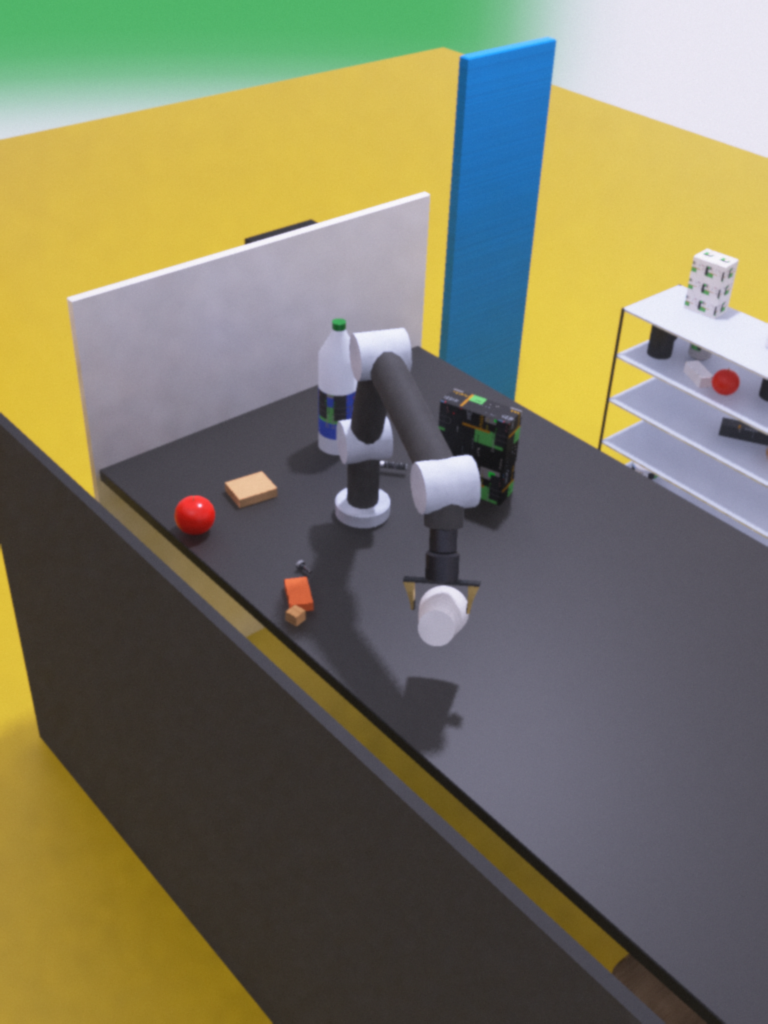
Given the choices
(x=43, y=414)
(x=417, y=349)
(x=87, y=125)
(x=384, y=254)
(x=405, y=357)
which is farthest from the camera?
(x=87, y=125)

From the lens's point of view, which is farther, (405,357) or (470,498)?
(405,357)

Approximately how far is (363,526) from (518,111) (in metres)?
1.56

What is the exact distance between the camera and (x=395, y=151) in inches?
246.26

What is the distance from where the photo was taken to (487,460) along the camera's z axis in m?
2.45

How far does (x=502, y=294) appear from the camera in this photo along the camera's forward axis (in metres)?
3.69

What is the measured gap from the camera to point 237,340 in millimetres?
2639

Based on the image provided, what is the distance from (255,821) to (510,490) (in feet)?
3.08

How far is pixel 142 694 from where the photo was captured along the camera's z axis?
215.0 cm

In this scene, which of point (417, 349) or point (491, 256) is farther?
point (491, 256)

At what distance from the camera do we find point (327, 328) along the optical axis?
9.217ft

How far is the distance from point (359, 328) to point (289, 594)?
0.92m

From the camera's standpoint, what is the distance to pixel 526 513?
2.48 m

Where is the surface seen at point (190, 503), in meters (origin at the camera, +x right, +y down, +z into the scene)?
(-0.387, -0.017, 2.341)

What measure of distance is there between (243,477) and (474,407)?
517 mm

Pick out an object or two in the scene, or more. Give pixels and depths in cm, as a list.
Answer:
- box (251, 489): 247.5 cm
- block (295, 615): 215.7 cm

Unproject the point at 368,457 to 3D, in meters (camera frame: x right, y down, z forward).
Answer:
(-0.031, -0.108, 2.328)

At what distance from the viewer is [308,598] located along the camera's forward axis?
2.20 metres
